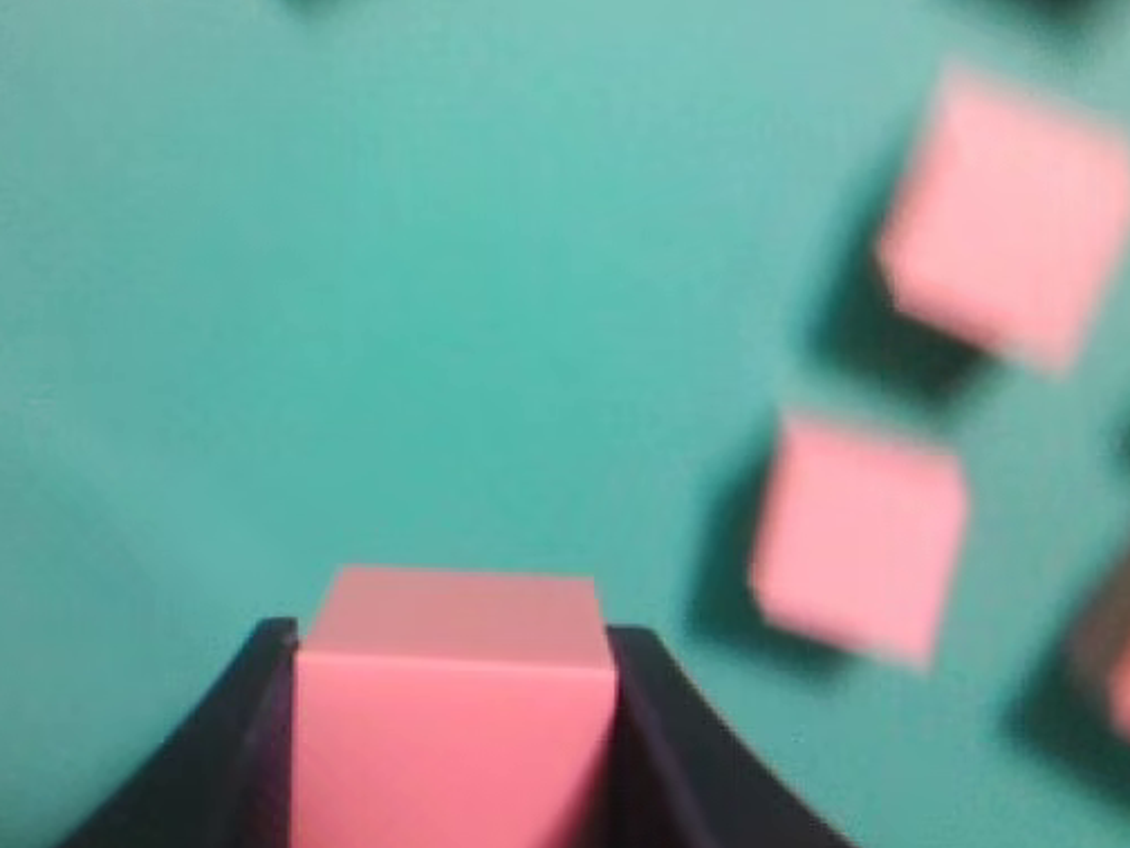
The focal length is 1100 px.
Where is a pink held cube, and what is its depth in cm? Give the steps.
Position in the image: (447, 770)
Opposite edges: (292, 756), (597, 771)
Size in the image = sqrt((597 - 292)^2 + (771 - 756)^2) = 305 px
Actual size: about 2.8 cm
Distance = focal length * actual size / size in the image = 1100 * 2.8 / 305 = 10.1 cm
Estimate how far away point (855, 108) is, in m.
0.203
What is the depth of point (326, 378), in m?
0.239
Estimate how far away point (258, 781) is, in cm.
9.3
